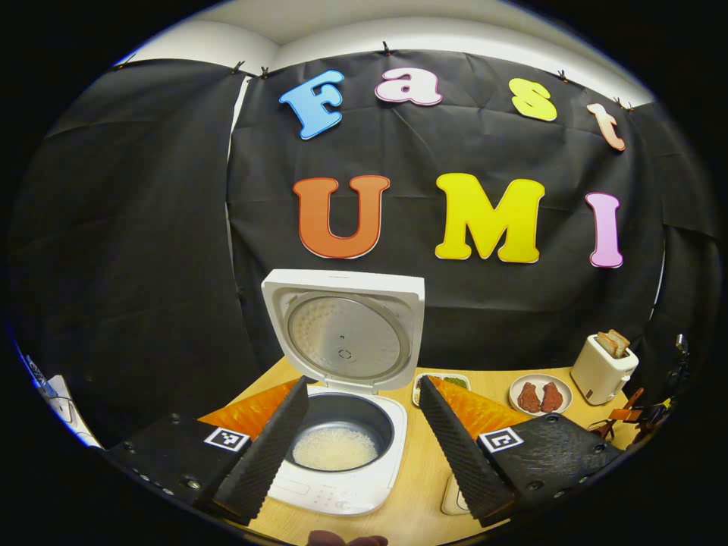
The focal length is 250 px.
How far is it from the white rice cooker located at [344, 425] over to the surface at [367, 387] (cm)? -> ~11.2 centimetres
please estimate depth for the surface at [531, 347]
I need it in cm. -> 63.7 centimetres, roughly.
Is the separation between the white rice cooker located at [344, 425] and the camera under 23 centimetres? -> no
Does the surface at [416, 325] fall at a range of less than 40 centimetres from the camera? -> yes
